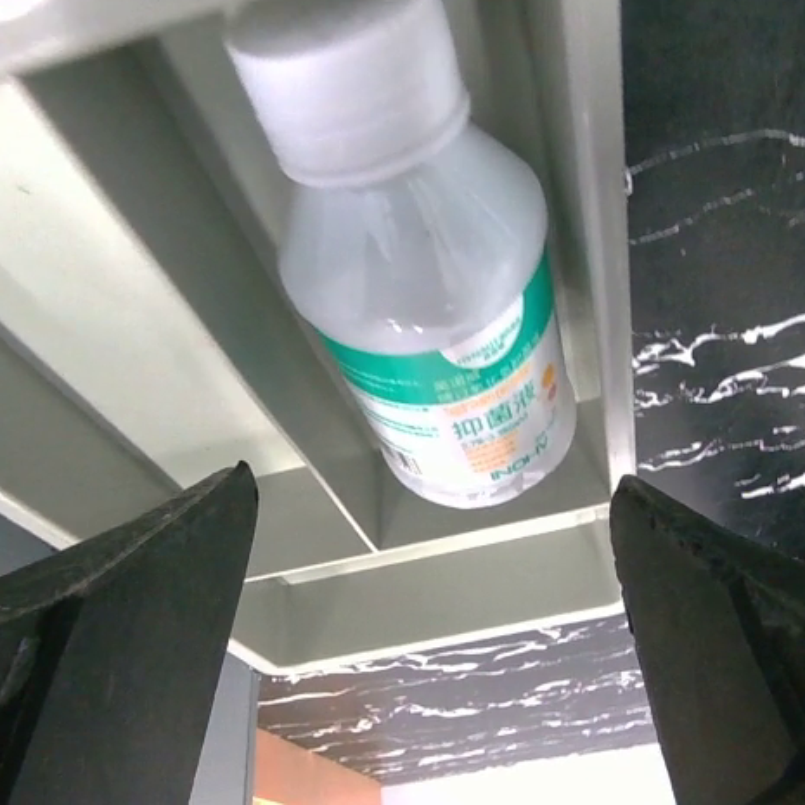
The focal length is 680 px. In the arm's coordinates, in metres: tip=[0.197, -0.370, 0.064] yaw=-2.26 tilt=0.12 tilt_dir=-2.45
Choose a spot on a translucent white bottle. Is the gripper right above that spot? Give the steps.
Translucent white bottle: pixel (412, 260)
Spot straight below the gripper: (429, 480)
Offset right in the picture ≈ -0.002 m
Offset up in the picture ≈ 0.056 m
Picture right, in the arm's axes = (cos(yaw), sin(yaw)) = (cos(-2.26), sin(-2.26)) = (-0.636, -0.772)
Picture up, in the arm's axes = (-sin(yaw), cos(yaw)) = (0.772, -0.636)
Move = offset right × picture right + offset up × picture up = -0.002 × (-0.636, -0.772) + 0.056 × (0.772, -0.636) = (0.045, -0.034) m
Target = tip + move = (0.197, -0.370) + (0.045, -0.034) = (0.242, -0.404) m
Length of the move = √(0.045² + (-0.034)²) = 0.056 m
Lined up (within 0.02 m)? 0.056 ≥ 0.02, so no
